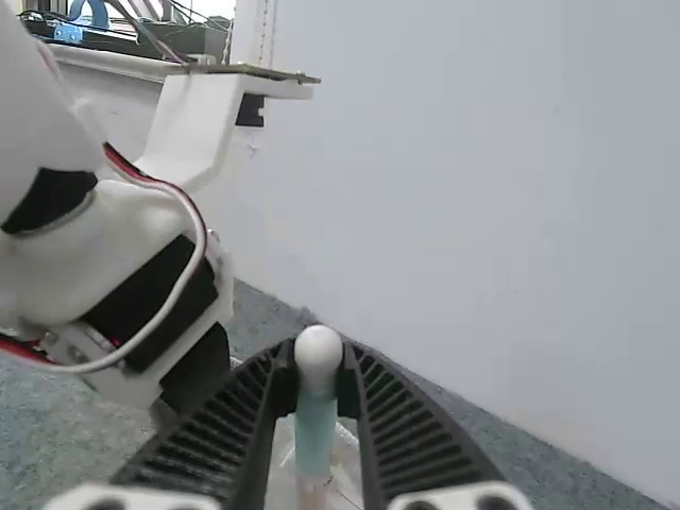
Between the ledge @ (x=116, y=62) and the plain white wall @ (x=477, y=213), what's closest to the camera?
The plain white wall
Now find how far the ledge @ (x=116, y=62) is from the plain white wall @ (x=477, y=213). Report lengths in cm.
Approx. 60.7 cm
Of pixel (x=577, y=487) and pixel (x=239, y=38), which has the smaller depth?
Pixel (x=577, y=487)
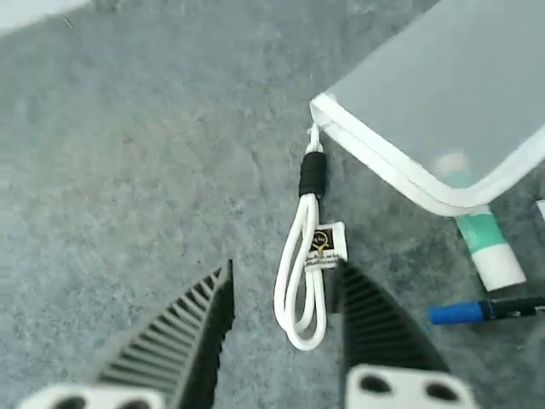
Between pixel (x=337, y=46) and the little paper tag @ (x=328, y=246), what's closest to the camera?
The little paper tag @ (x=328, y=246)
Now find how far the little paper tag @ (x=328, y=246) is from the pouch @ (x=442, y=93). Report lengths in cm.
Approx. 12.4 cm
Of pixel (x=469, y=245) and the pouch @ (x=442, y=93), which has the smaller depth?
Pixel (x=469, y=245)
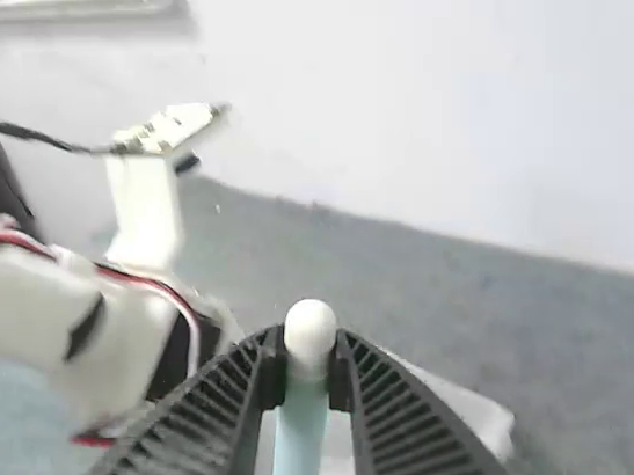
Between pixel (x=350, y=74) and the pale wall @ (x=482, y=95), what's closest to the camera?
The pale wall @ (x=482, y=95)
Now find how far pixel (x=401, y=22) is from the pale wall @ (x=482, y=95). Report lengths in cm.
Approx. 9.2 cm
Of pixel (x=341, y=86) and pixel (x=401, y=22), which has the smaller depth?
Pixel (x=401, y=22)
